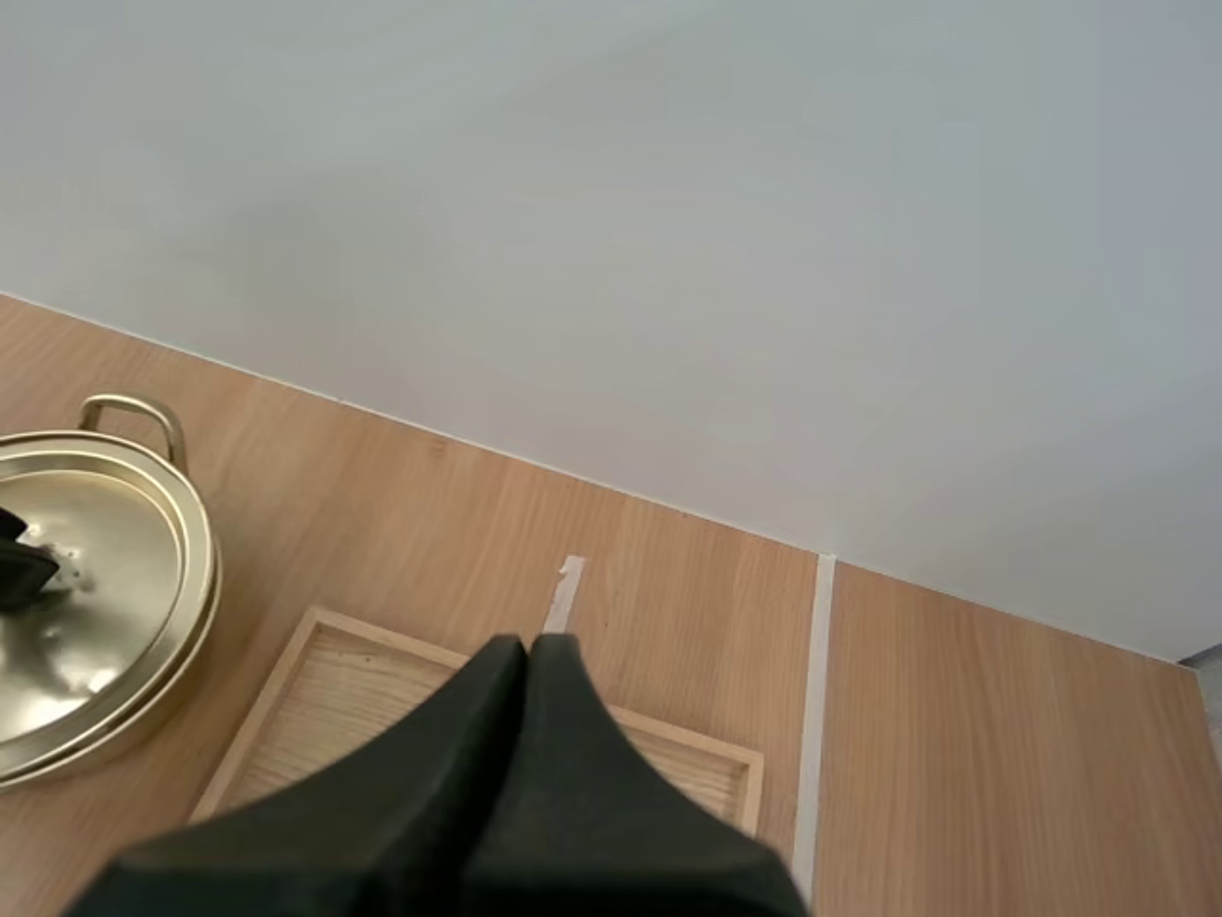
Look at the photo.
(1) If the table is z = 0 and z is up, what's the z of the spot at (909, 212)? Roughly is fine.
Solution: 10 in
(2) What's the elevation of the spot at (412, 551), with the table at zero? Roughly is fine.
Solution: 0 in
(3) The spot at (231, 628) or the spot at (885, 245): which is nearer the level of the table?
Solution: the spot at (231, 628)
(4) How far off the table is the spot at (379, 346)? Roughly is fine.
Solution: 3 in
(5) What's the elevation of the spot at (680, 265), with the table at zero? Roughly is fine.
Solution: 8 in
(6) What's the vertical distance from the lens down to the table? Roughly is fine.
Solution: 16 in
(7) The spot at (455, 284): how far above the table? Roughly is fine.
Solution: 6 in
